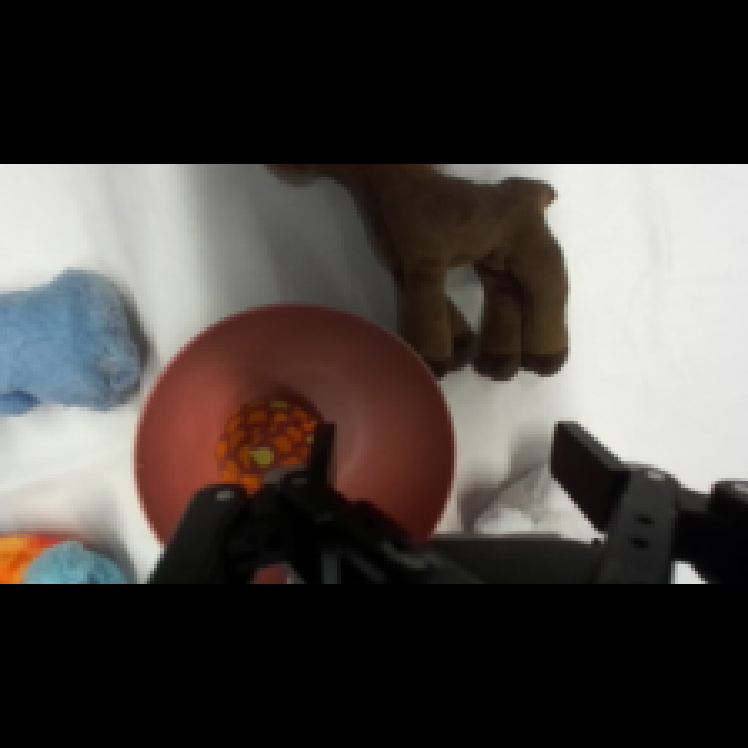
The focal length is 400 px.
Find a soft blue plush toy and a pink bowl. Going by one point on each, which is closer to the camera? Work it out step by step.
Soft blue plush toy: pixel (68, 342), depth ≈ 21.1 cm
Pink bowl: pixel (395, 435), depth ≈ 27.6 cm
Comparison: 21.1 < 27.6
Closer: soft blue plush toy
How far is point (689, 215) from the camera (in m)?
0.294
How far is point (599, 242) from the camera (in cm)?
28.8
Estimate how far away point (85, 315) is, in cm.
21.4
